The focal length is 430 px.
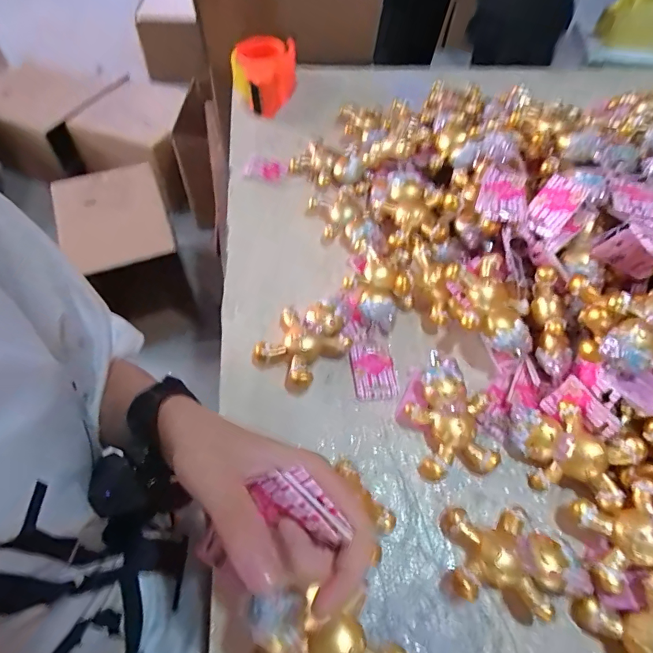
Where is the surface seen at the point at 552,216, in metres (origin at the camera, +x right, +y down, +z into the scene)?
(0.236, -0.114, 0.451)

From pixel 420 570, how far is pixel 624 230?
1.205 ft

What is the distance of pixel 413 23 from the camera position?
1.41 metres

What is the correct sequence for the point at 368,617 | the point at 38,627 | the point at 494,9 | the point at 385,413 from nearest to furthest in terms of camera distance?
the point at 38,627 < the point at 368,617 < the point at 385,413 < the point at 494,9

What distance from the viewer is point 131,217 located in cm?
107.1

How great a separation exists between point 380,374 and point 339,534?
0.26m

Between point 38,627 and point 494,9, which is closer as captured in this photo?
point 38,627

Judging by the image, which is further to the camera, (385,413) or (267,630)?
(385,413)

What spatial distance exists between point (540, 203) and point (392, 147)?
0.21 m

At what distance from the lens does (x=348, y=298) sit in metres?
0.49

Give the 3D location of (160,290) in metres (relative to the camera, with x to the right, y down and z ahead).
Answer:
(-0.421, -0.092, 1.098)

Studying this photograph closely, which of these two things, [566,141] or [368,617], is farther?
[566,141]

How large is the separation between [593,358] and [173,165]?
4.553 ft

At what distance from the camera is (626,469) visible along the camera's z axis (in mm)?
385

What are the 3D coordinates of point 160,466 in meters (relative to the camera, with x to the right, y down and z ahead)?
(-0.114, 0.096, 0.297)

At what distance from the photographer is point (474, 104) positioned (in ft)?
2.13

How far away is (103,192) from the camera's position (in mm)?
1092

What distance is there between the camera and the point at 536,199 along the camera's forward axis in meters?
0.47

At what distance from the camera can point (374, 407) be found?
446mm

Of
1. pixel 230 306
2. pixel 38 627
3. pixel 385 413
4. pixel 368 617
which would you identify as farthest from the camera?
pixel 230 306

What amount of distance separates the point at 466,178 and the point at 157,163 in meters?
1.20

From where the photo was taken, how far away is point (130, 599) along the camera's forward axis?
362 mm

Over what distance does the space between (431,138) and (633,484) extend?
1.548 feet
